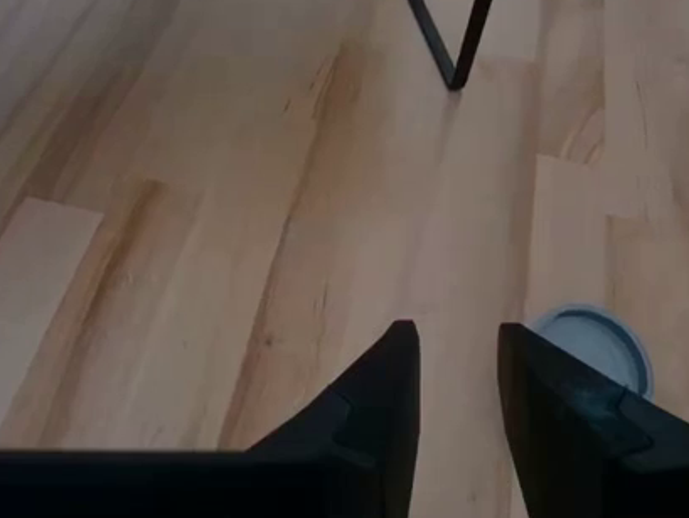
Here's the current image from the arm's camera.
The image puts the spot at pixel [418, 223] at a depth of 311 mm.
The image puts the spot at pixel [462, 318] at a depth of 287 mm.
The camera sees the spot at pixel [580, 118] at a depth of 351 mm.
